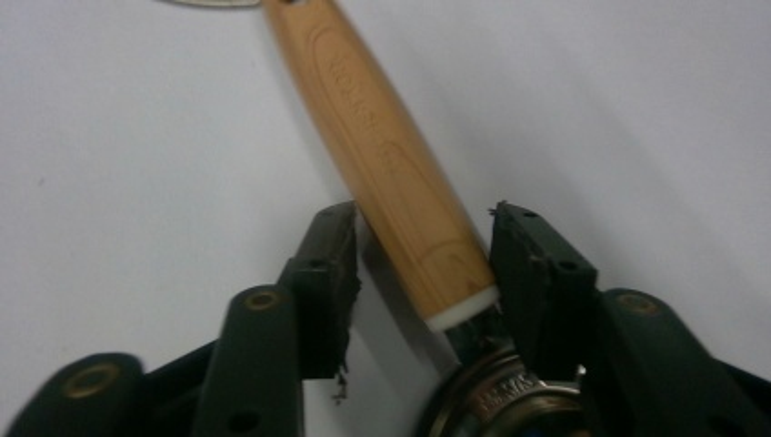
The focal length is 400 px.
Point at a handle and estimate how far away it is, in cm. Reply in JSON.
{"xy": [382, 164], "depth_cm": 9.6}
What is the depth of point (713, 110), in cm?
12.4
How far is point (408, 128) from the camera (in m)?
0.103
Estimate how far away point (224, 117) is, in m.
0.119
